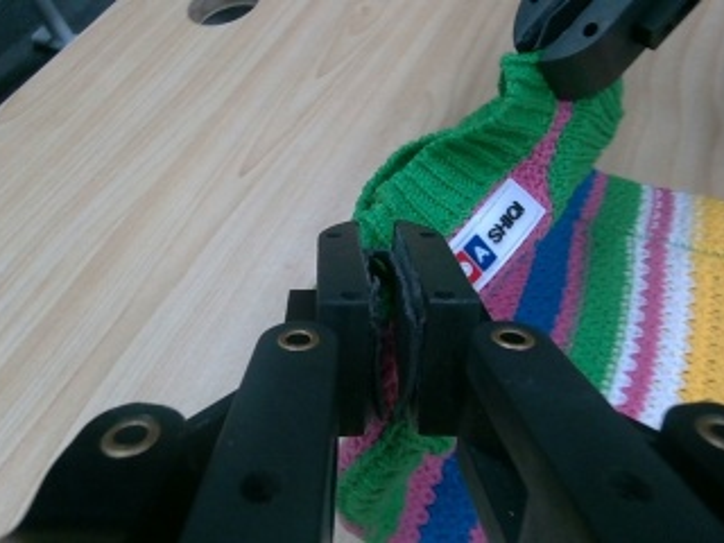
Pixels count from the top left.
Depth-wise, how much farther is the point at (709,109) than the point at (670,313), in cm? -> 5 centimeters.
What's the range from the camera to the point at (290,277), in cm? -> 20 centimeters.
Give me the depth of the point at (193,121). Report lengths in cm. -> 26 centimeters.
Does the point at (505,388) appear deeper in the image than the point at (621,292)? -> No.
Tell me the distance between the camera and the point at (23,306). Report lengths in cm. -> 21 centimeters.
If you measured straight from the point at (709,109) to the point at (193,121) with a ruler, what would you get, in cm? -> 25 centimeters.
